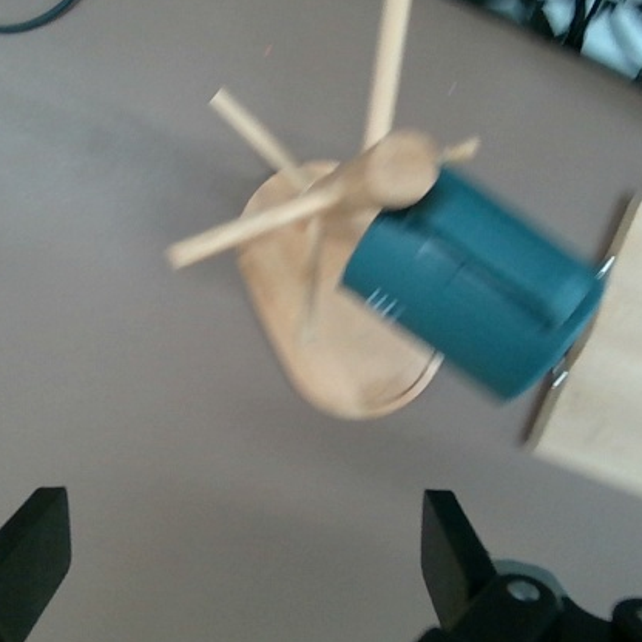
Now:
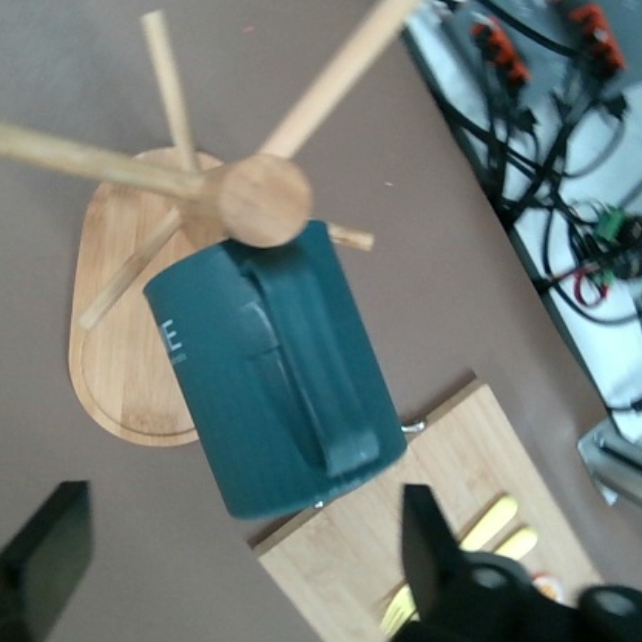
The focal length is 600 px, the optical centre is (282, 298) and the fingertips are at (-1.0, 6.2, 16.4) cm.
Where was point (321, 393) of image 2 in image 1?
[513, 278]
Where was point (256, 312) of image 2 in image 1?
[428, 252]
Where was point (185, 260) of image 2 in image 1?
[363, 243]
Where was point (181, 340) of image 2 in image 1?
[394, 297]
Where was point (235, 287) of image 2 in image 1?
[405, 242]
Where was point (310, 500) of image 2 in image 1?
[554, 359]
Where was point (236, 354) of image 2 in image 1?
[435, 287]
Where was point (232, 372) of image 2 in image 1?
[440, 302]
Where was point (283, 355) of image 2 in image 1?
[468, 268]
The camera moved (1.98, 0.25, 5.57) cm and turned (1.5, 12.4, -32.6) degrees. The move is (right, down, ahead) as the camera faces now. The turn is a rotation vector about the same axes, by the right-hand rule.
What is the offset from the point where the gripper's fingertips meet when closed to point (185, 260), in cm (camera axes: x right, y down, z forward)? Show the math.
In image 1: (363, 243)
Lens distortion: small
With the camera's turn undone = (363, 243) rotated by (-1.5, -12.4, 32.6) degrees = (252, 274)
Shift in x = 252 - 185 = 67 px
Pixels from centre = 252 - 282 = -30 px
Depth = (focal length * move right - pixels from centre * move ahead) / shift = (600 * 1.98 - (-30) * 5.57) / 67 = (1188 - (-167.1)) / 67 = 1355.1 / 67 = 20.2 cm
Right of the camera = (x - centre x) * depth / focal length = (185 - 282) * 20.2 / 600 = -3.3 cm
Down from the camera = (y - centre y) * depth / focal length = (260 - 298) * 20.2 / 600 = -1.3 cm
Offset = (right, down, depth) - fingertips = (-3.3, -1.3, 20.2) - (-1.0, 6.2, 16.4) = (-2.3, -7.5, 3.8) cm
Between the fingers? no
